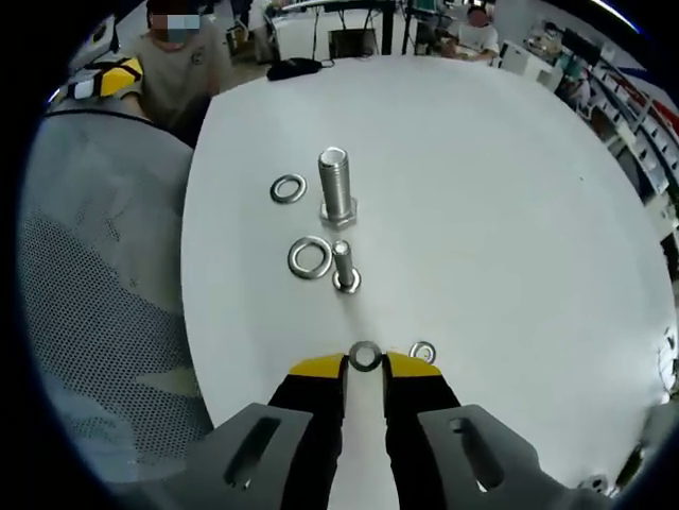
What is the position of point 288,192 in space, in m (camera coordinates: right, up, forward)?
(-0.063, 0.060, 0.203)

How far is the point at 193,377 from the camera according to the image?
0.15 metres

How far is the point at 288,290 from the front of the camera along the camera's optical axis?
0.544 feet

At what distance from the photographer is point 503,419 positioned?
117 millimetres

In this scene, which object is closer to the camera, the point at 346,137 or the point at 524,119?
the point at 346,137

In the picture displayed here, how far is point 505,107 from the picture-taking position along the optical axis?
30.0 centimetres

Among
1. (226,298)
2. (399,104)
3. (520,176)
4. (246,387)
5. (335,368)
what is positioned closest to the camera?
(335,368)

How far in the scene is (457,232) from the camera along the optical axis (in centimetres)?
18.4

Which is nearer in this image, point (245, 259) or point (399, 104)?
point (245, 259)

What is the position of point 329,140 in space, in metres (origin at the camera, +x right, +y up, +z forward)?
(-0.029, 0.132, 0.234)

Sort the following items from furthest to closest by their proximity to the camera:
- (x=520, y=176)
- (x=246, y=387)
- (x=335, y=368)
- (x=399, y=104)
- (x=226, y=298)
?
(x=399, y=104)
(x=520, y=176)
(x=226, y=298)
(x=246, y=387)
(x=335, y=368)

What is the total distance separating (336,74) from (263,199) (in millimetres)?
320

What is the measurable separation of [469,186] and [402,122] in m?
0.12

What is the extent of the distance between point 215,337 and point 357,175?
0.638 ft

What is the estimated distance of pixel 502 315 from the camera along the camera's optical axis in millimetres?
154

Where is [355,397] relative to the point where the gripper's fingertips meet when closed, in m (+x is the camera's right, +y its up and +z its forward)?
(-0.010, -0.044, 0.007)

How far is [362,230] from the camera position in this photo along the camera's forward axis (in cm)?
18.5

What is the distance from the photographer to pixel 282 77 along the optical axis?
327 millimetres

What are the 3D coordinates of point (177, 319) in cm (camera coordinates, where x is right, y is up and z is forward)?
(-18.0, -6.5, 17.0)

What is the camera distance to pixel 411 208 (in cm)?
19.4

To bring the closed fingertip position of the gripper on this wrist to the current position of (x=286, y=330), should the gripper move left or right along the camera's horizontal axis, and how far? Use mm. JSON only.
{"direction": "left", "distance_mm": 61}

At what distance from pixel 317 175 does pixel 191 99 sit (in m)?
0.81

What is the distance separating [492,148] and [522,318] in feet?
0.72

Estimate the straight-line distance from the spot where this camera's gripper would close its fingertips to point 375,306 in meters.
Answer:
0.04

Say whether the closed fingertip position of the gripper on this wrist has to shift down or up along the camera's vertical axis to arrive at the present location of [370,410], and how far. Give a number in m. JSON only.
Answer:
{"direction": "down", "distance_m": 0.053}

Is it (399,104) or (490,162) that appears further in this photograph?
(399,104)

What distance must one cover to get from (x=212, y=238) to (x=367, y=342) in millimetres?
170
